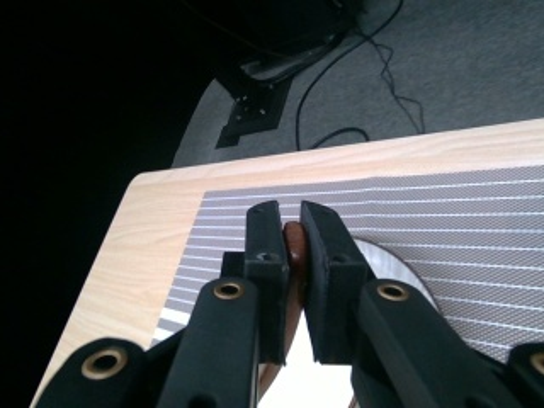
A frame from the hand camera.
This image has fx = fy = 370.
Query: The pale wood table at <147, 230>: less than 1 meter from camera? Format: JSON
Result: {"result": true}
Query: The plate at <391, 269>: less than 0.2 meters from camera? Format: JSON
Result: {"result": false}
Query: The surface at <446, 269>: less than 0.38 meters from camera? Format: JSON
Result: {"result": true}
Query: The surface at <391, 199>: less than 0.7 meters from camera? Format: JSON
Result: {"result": true}
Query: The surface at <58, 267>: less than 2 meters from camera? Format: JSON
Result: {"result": true}
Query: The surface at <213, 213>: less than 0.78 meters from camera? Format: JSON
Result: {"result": true}
